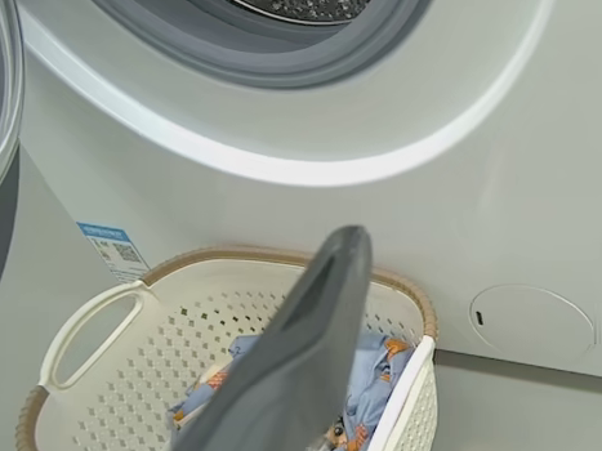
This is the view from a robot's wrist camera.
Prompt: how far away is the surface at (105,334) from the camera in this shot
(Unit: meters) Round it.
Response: About 0.56 m.

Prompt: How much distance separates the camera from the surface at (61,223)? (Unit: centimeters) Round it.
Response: Estimated at 95 cm.

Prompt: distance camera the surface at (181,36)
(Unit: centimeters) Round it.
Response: It's about 47 cm away.

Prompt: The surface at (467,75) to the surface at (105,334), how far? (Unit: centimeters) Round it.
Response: I get 35 cm.

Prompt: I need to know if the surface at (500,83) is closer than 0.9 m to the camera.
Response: Yes.

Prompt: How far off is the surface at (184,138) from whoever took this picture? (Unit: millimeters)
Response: Estimated at 528 mm.

